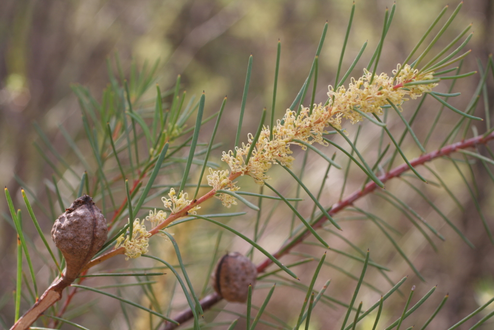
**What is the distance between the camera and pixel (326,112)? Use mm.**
128 mm.

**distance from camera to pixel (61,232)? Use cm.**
12.4 cm.

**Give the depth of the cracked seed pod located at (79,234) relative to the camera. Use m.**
0.122 m.

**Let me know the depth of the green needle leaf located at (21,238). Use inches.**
5.0 in.

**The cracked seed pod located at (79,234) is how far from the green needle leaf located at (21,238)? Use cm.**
1.9 cm.

